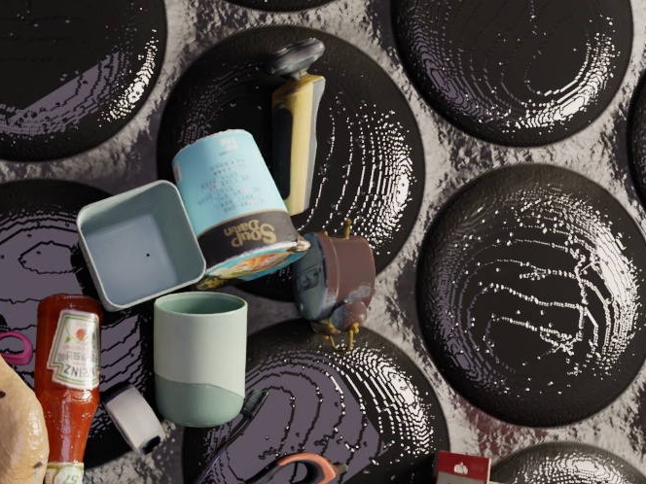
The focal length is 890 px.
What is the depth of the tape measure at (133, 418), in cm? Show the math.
Endpoints: (113, 387), (154, 449)
Physical span ~ 6.7 cm
Apparent span = sqrt((154 - 113)**2 + (449 - 387)**2) = 74 px
Distance = focal length * physical span / apparent span = 890 * 6.7 / 74 = 80.6 cm
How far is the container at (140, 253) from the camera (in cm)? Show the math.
Endpoints: (87, 265), (192, 226)
Physical span ~ 9.9 cm
Apparent span = sqrt((192 - 87)**2 + (265 - 226)**2) = 112 px
Distance = focal length * physical span / apparent span = 890 * 9.9 / 112 = 78.7 cm
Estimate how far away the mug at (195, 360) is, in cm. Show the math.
Endpoints: (200, 291), (200, 428)
Physical span ~ 12.4 cm
Apparent span = 428 - 291 = 137 px
Distance = focal length * physical span / apparent span = 890 * 12.4 / 137 = 80.6 cm
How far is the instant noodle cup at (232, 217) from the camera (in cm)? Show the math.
Endpoints: (223, 131), (258, 278)
Physical span ~ 13.8 cm
Apparent span = sqrt((258 - 223)**2 + (278 - 131)**2) = 151 px
Distance = focal length * physical span / apparent span = 890 * 13.8 / 151 = 81.3 cm
